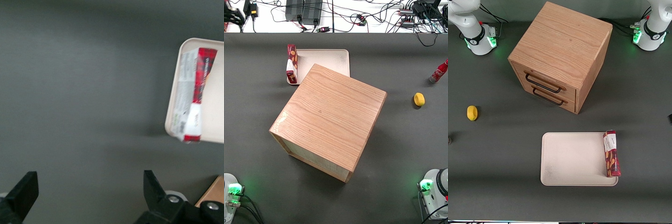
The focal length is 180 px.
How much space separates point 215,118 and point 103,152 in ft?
1.070

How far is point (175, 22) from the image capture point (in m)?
0.480

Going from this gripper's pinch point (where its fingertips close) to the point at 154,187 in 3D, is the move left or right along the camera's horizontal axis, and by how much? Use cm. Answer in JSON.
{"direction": "right", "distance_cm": 4.8}

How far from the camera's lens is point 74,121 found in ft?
1.675

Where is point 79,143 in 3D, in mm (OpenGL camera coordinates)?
(-94, -93, -520)

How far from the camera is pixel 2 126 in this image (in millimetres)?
507

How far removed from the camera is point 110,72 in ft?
1.620

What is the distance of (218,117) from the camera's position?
51.6 centimetres

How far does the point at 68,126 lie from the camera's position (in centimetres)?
51.2

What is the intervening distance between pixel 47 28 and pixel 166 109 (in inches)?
15.31

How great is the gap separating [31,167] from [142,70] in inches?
16.93

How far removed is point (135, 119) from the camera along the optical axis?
51.4 centimetres

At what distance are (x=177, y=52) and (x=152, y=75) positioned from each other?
88mm

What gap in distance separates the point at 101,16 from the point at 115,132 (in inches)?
12.34

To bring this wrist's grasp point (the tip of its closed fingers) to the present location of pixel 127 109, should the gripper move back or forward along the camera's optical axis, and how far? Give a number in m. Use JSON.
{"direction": "forward", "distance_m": 0.347}

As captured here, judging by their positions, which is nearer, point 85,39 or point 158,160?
point 85,39

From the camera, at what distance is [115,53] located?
0.487 m

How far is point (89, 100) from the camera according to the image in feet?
1.650

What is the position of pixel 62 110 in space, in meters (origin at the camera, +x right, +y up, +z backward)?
(-0.139, 0.003, -0.505)

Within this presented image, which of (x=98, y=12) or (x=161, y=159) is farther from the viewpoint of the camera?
(x=161, y=159)

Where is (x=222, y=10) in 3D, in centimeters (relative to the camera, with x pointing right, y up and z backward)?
(28.0, 25.8, -47.9)

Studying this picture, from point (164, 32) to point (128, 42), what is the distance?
99 mm

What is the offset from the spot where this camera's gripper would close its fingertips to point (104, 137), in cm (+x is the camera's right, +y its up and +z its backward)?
(-0.2, -1.9, -35.7)

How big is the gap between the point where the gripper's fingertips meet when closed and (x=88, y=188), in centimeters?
42.1

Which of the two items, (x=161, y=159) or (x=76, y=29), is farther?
(x=161, y=159)
